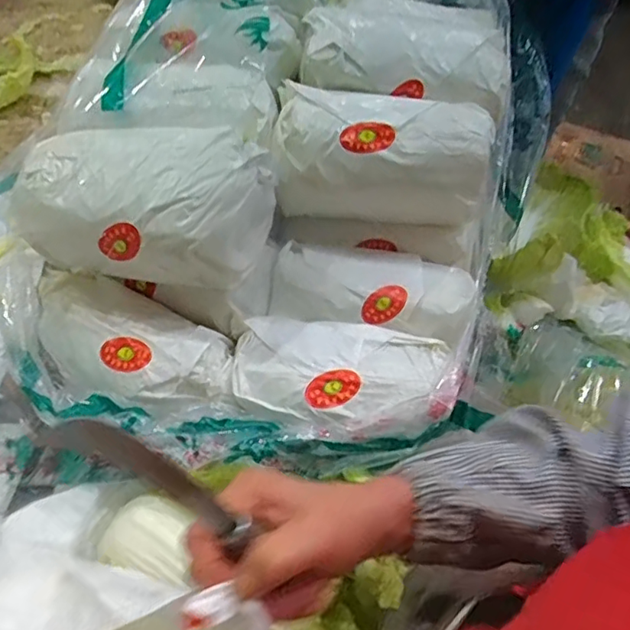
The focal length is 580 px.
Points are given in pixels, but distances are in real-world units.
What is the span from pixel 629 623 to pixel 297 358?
12.29 inches

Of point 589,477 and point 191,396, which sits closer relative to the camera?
point 589,477

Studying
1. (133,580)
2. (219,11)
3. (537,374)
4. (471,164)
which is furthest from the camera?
(537,374)

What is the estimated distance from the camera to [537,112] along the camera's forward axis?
2.316 ft

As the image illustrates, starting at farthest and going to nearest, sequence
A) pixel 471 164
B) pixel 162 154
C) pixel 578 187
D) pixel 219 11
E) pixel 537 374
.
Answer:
pixel 578 187, pixel 537 374, pixel 219 11, pixel 471 164, pixel 162 154

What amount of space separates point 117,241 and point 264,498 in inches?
9.77

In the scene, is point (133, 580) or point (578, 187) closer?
point (133, 580)

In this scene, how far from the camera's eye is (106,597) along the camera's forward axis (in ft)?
1.047

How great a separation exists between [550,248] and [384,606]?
52.5 cm

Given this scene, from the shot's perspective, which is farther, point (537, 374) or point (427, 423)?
point (537, 374)

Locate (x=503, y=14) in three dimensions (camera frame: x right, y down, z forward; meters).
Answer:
(0.221, -0.352, 0.676)

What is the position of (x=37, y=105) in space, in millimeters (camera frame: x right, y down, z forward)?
(-377, -284, 783)

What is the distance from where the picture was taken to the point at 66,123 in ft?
1.764

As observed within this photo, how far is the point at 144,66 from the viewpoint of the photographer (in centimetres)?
55.0

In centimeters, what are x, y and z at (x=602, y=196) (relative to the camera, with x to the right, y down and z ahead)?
(94.7, -39.0, 190.1)

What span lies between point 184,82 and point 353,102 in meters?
0.159

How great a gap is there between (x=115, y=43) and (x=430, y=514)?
0.516 m

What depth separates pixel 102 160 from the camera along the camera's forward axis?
0.469 metres

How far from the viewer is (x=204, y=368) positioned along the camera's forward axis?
1.582 feet

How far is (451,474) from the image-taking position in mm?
365

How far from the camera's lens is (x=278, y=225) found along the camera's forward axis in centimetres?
57.0

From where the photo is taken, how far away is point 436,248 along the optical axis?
567mm

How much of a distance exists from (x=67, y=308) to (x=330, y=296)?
0.236 meters
